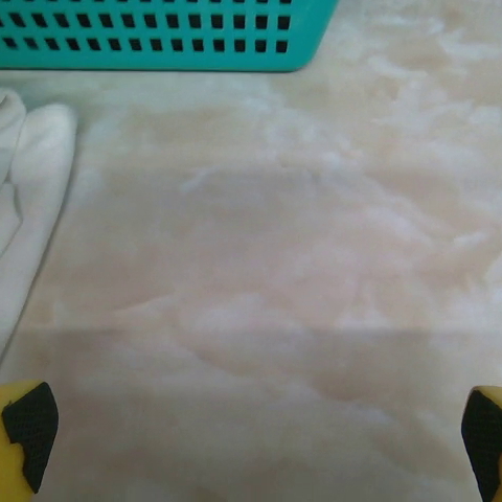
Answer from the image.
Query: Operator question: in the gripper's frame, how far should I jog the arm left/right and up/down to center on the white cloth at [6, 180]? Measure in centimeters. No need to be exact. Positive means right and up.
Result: -10, 3
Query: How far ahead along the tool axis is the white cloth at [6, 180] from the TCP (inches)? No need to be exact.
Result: 4
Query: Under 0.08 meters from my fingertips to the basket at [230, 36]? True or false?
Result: False
